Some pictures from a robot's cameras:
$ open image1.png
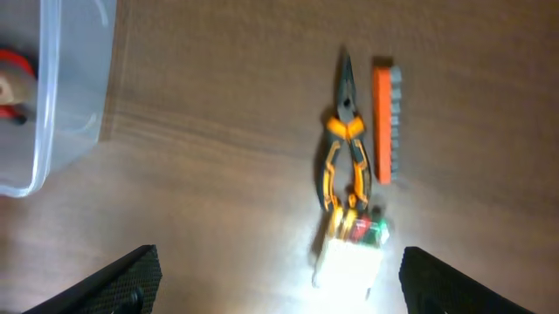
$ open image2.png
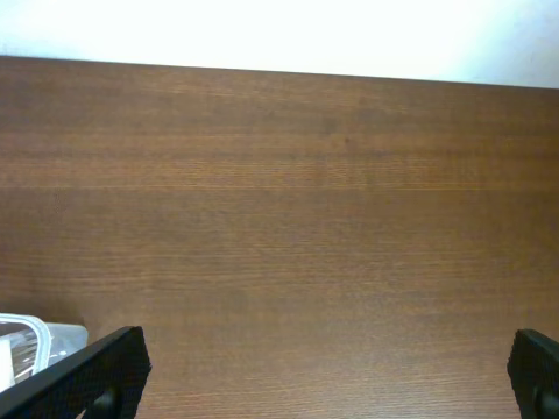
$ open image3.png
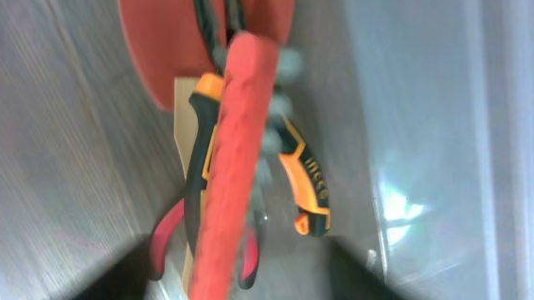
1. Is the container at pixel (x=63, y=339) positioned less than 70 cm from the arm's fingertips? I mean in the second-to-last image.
yes
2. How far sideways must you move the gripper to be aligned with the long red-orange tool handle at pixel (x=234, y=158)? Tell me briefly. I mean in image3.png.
Just about 0.1 cm to the left.
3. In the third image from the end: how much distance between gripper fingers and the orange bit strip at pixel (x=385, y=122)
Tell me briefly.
Close to 22.8 cm.
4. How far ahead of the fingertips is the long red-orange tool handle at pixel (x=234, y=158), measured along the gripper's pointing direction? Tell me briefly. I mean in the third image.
4.8 cm along the approach axis.
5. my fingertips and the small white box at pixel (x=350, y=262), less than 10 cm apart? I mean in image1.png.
no
